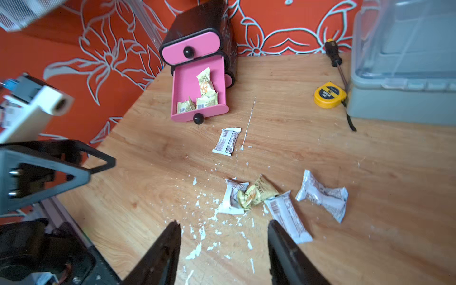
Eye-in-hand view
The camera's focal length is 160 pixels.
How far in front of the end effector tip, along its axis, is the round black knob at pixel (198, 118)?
About 365 millimeters
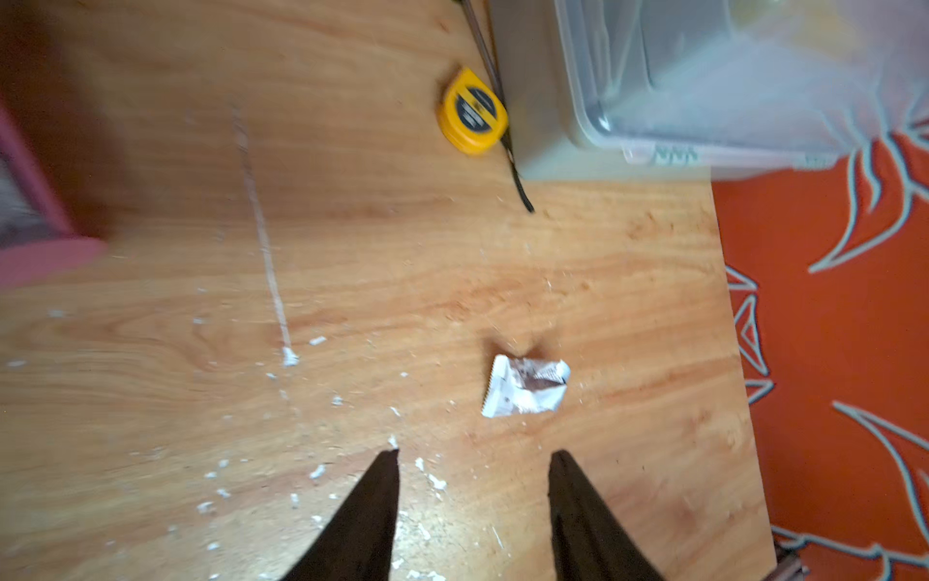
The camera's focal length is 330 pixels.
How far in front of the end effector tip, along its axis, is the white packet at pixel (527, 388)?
About 141 millimeters
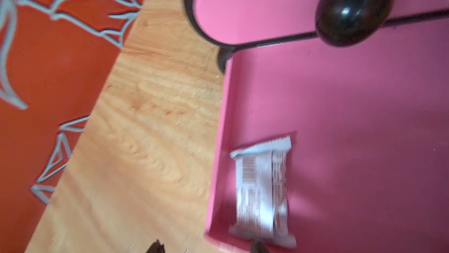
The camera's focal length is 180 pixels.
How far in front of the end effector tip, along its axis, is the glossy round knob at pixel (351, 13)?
About 51 millimeters
